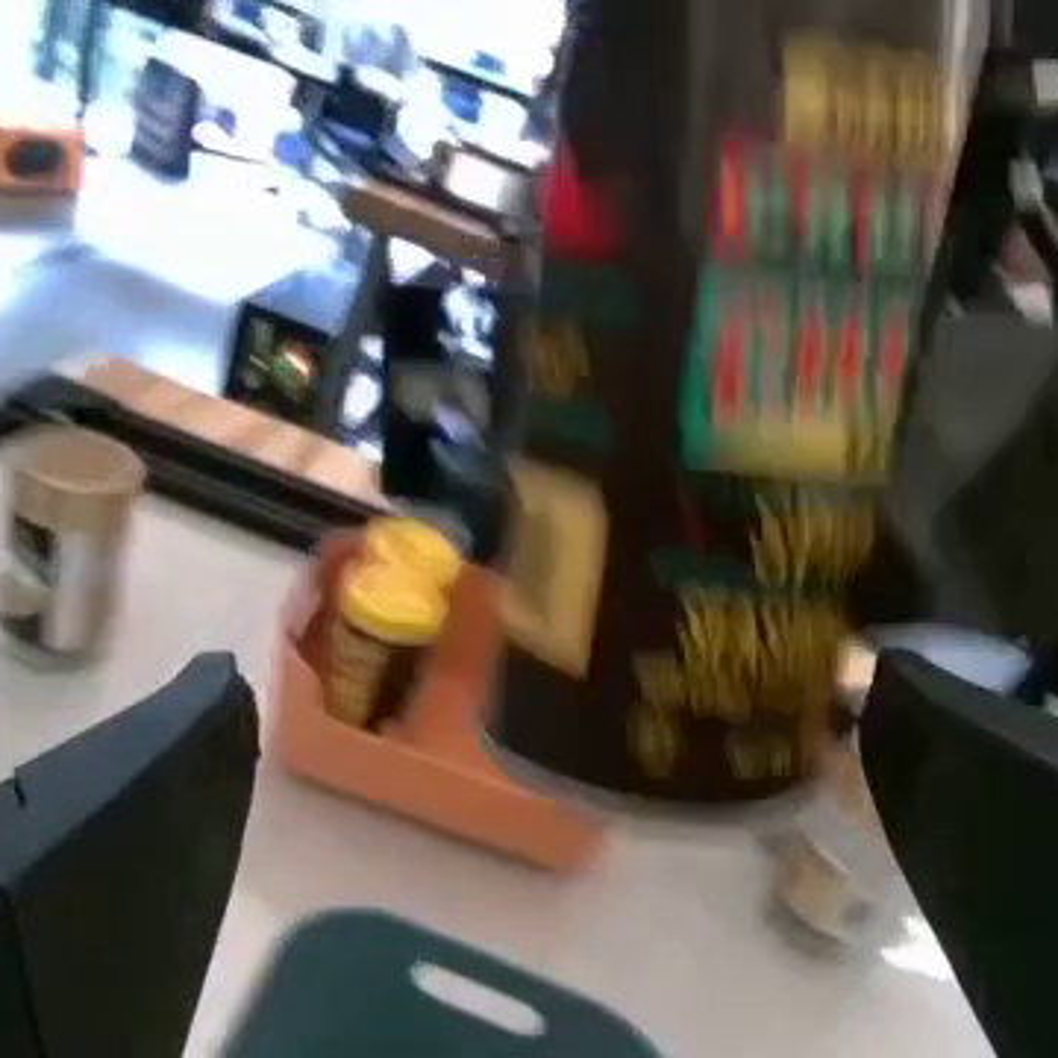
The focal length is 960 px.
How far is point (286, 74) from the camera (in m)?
3.772
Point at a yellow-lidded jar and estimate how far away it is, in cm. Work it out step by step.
Pixel: (392, 606)
Opposite edges: (363, 723), (401, 569)
Size in the image = sqrt((401 - 363)^2 + (723 - 569)^2) = 159 px
Actual size: about 7.8 cm
Depth = focal length * actual size / size in the image = 960 * 7.8 / 159 = 47.1 cm
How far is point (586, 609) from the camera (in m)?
0.114
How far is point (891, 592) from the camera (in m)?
0.129
